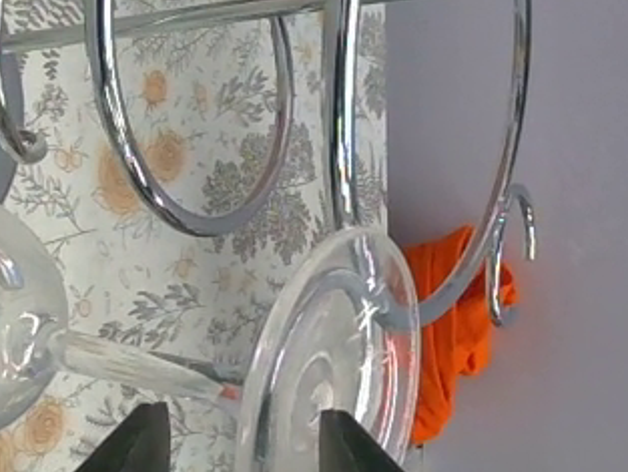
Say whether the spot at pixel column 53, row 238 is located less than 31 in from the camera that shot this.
yep
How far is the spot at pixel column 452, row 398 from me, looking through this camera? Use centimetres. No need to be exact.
Somewhere near 84 cm.
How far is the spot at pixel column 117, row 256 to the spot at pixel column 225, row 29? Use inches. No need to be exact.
Roughly 7 in.
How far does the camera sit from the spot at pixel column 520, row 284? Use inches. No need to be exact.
About 33 in.
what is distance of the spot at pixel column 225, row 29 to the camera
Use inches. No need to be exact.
That's 22 in.
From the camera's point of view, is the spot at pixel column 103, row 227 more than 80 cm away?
nope
